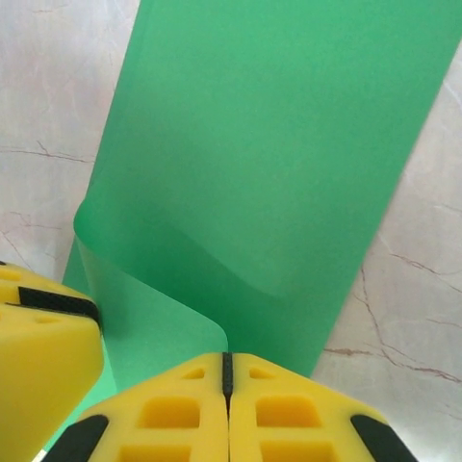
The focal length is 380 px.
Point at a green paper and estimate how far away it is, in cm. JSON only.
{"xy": [267, 119], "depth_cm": 11.3}
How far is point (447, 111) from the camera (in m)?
0.096
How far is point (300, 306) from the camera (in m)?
0.112
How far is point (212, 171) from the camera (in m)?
0.120
